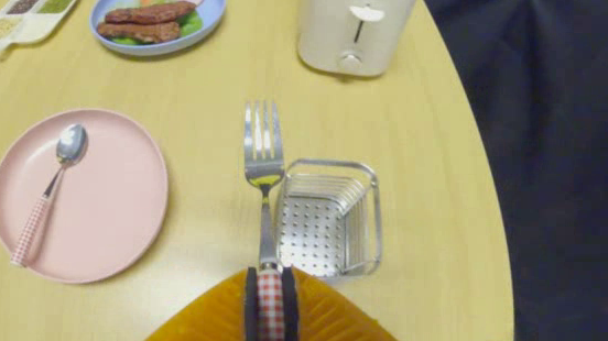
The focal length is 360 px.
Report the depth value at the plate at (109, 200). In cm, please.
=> That's 31.6 cm.
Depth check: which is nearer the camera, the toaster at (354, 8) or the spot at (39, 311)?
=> The spot at (39, 311).
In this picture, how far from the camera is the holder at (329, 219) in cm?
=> 34.5 cm.
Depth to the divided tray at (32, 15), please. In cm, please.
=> The camera is 38.8 cm from the divided tray at (32, 15).
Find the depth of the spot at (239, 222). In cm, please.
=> It's roughly 33.7 cm from the lens.
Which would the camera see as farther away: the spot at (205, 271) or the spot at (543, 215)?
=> the spot at (543, 215)
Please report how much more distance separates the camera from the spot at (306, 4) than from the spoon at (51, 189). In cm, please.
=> The spot at (306, 4) is farther by 9.1 cm.
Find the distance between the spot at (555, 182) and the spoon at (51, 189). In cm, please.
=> Around 105.4 cm, point to point.
